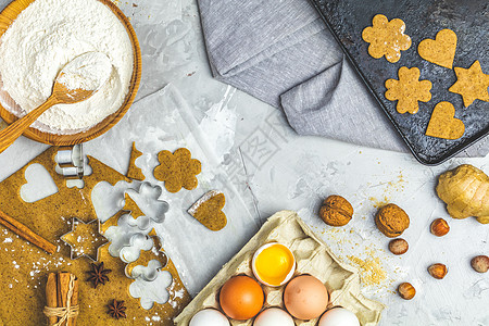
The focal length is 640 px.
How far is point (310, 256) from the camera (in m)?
0.645
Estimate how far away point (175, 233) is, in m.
0.677
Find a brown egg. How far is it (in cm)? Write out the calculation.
Position in the image: (305, 297)
Edge pixels: (286, 287), (325, 308)
Span in the image = √((325 − 286)² + (308 − 287)²) = 44 px
Real span ≈ 4.3 cm
Distance from the camera = focal length × real span ÷ span in the image = 640 × 4.3 ÷ 44 = 62.5 cm
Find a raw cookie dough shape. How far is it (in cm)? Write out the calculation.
Position in the image: (386, 38)
Edge pixels: (368, 26), (404, 50)
Span in the image = √((404 − 368)² + (50 − 26)²) = 43 px
Real span ≈ 4.3 cm
Distance from the camera = focal length × real span ÷ span in the image = 640 × 4.3 ÷ 43 = 64.0 cm
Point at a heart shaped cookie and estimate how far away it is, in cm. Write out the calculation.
Position in the image: (210, 210)
Edge pixels: (208, 192), (213, 229)
Span in the image = √((213 − 208)² + (229 − 192)²) = 37 px
Real span ≈ 3.9 cm
Distance from the camera = focal length × real span ÷ span in the image = 640 × 3.9 ÷ 37 = 67.5 cm
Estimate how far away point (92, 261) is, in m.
0.675
